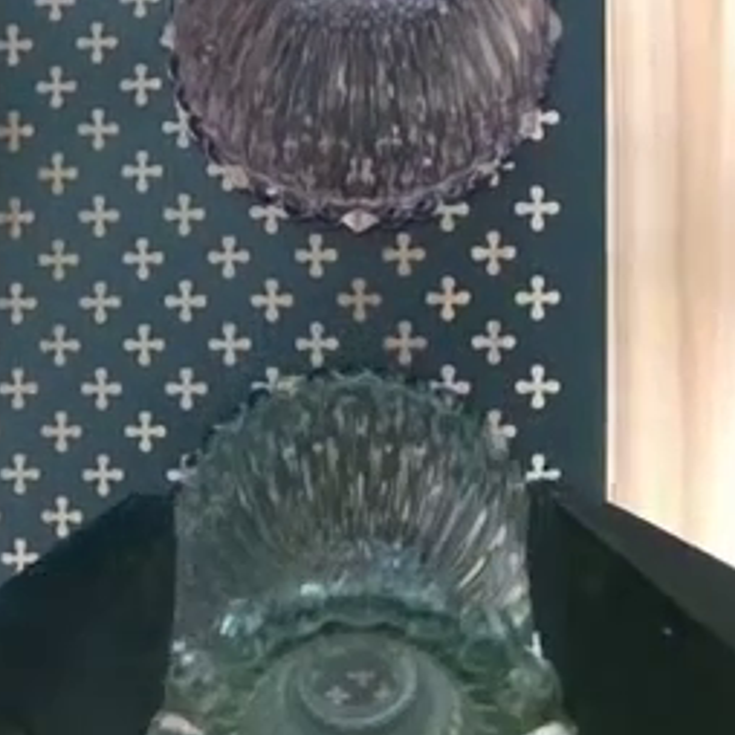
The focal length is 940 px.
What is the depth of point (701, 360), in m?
0.301
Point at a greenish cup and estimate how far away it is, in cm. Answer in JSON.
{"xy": [351, 594], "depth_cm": 8.8}
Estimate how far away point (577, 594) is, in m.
0.093
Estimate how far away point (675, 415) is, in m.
0.303
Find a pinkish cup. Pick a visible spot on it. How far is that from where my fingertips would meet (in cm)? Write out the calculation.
Where the fingertips would meet: at (360, 523), depth: about 10.9 cm
Pinkish cup: at (363, 15), depth: about 12.0 cm
Forward = object depth - fingertip depth = 12.0 - 10.9 = 1.1 cm
Right of the fingertips: about 0.2 cm
Down from the fingertips: about -6.3 cm
Total distance = sqrt(forward^2 + right^2 + down^2) = sqrt(1.1^2 + 0.2^2 + (-6.3)^2) = 6.4 cm
